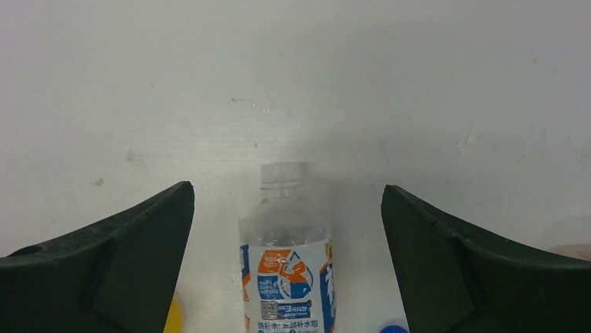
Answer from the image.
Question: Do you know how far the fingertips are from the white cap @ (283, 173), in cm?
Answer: 14.0 cm away.

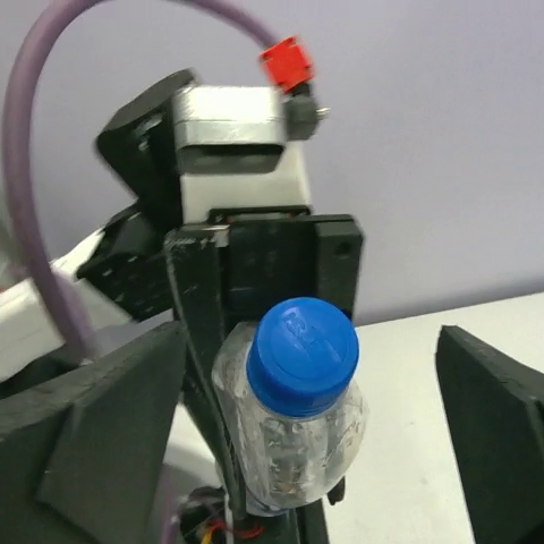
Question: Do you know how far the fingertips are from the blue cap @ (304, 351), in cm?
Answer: 1.8 cm away.

